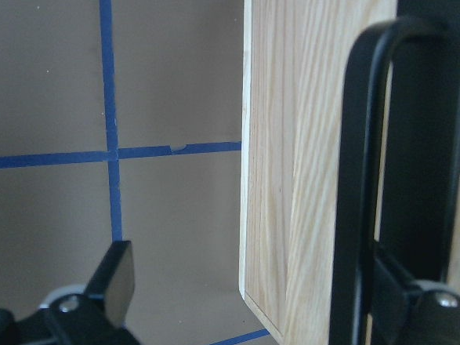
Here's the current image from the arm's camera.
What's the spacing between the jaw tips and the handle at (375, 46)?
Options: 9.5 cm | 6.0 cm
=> 9.5 cm
